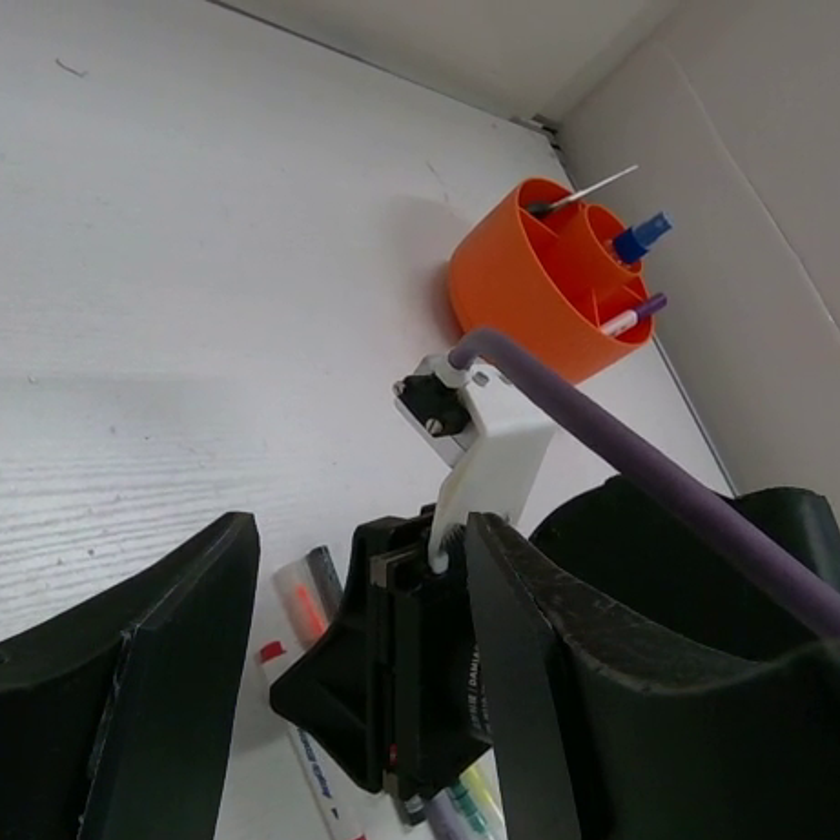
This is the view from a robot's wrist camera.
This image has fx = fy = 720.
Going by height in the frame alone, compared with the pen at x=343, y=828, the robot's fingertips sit higher.
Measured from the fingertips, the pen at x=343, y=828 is 229 mm away.
